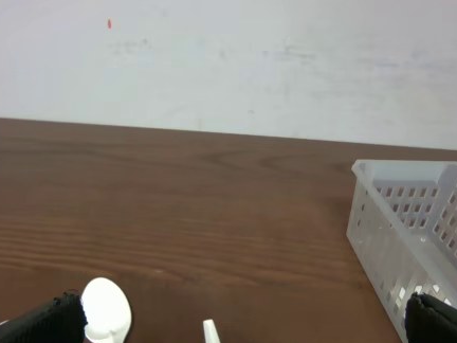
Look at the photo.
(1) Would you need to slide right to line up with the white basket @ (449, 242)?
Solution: yes
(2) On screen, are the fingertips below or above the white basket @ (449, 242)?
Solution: below
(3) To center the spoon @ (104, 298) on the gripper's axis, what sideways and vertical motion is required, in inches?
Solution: left: 4.6 inches / down: 5.4 inches
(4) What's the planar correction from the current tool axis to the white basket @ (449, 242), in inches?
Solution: right: 8.5 inches / down: 5.3 inches
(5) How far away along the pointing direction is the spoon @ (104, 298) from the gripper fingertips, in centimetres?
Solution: 14.9 centimetres
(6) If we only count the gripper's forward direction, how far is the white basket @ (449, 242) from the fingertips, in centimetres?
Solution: 22.7 centimetres
